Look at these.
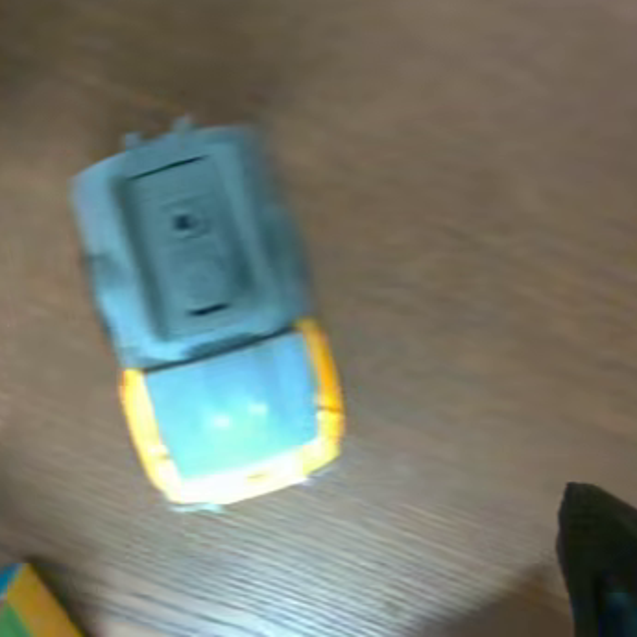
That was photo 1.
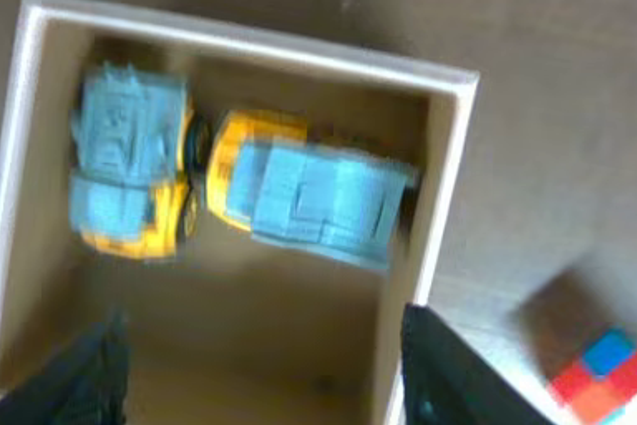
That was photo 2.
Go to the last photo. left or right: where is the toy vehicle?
left
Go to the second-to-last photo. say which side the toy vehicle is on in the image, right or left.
left
